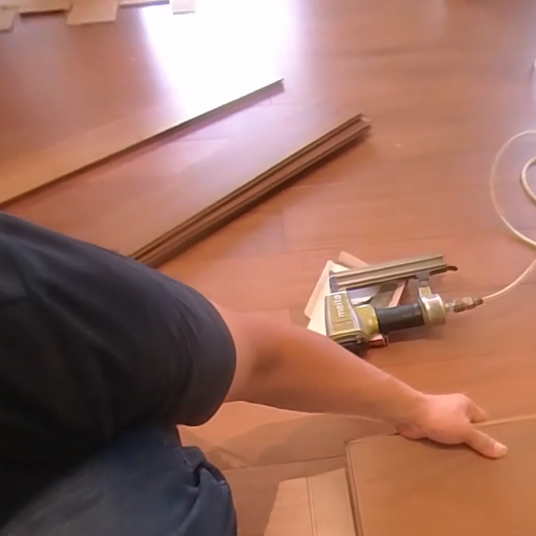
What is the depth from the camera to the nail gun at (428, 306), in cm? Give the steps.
Edge pixels: (333, 341), (481, 297)
Physical span across the line of sight ≈ 27.1 cm
Span in pixels = √((481 − 333)² + (341 − 297)²) = 154 px
Focal length ≈ 460 px
Distance = focal length × physical span / span in pixels = 460 × 27.1 / 154 = 80.9 cm
